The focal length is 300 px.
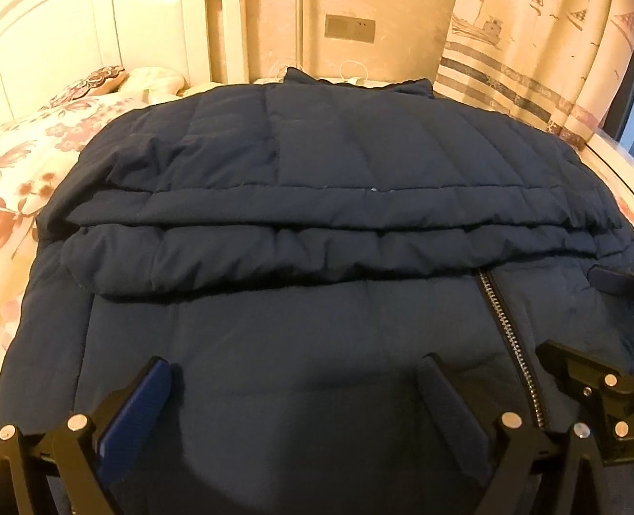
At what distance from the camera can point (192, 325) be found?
11.1 centimetres

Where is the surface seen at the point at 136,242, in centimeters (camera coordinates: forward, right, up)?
(11.1, -7.7, 0.8)

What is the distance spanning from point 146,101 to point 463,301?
1.344 feet

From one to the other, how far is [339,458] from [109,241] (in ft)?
0.420

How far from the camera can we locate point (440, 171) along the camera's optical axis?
0.151 m

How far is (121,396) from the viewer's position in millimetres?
70

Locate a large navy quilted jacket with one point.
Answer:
(319, 162)

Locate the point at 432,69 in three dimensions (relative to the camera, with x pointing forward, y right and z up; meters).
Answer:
(0.927, 0.464, 0.736)

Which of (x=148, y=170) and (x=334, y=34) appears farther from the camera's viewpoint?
(x=334, y=34)

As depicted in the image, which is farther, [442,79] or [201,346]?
[442,79]

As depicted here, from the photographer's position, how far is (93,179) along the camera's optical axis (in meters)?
0.118

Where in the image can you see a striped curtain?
[535, 56]

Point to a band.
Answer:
(334, 248)

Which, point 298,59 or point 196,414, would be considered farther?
point 298,59

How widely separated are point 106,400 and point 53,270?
0.346 ft

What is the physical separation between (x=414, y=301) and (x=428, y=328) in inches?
0.57

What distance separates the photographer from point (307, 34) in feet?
2.656

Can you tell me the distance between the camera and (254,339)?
0.109m

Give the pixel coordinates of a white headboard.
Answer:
[54,41]

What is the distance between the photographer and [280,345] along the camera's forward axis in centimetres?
10.9

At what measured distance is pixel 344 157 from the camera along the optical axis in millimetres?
148
